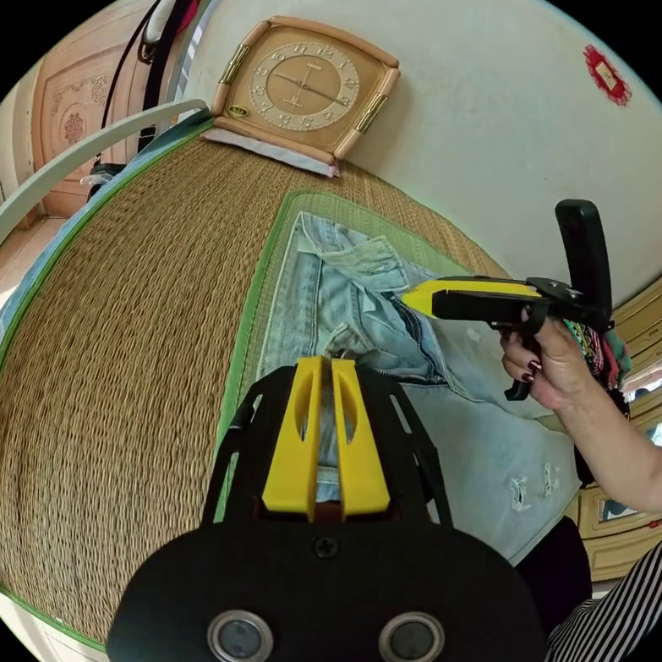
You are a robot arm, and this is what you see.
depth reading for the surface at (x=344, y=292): 0.37 m
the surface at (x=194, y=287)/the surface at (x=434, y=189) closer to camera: the surface at (x=194, y=287)
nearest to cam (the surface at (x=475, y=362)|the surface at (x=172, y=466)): the surface at (x=172, y=466)
